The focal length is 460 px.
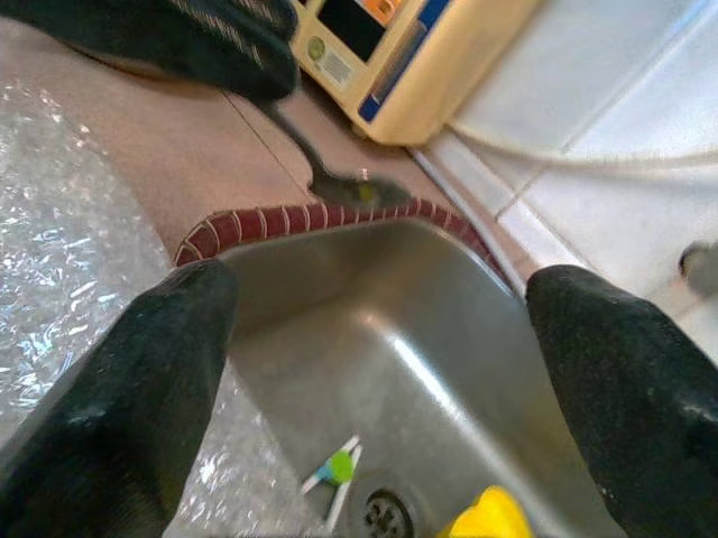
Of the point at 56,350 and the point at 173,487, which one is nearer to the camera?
the point at 173,487

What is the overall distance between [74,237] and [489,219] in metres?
0.415

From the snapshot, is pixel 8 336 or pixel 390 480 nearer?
pixel 8 336

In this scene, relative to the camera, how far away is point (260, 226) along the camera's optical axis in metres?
0.264

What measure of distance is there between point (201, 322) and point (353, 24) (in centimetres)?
36.3

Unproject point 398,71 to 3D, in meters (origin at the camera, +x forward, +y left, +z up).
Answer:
(0.361, -0.035, 0.155)

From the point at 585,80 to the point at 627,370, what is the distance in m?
0.447

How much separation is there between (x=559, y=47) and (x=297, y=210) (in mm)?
329

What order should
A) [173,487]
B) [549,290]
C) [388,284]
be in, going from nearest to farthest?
[173,487] → [549,290] → [388,284]

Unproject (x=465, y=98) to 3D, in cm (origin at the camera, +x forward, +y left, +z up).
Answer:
(49.3, -12.0, 18.2)

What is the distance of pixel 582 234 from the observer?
1.465 feet

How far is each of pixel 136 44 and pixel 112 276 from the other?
0.222ft

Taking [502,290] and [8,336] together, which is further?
[502,290]

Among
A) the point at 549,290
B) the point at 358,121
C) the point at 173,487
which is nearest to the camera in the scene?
the point at 173,487

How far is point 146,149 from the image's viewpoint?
0.827ft

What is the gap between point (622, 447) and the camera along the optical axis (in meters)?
0.068

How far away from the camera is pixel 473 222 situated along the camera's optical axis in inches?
17.03

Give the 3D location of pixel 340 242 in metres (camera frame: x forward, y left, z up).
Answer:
(0.344, 0.012, 0.015)

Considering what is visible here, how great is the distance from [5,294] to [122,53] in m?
0.074

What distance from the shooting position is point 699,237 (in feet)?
1.287

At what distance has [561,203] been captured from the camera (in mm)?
454

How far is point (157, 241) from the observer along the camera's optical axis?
0.494ft

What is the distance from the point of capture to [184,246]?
0.712ft
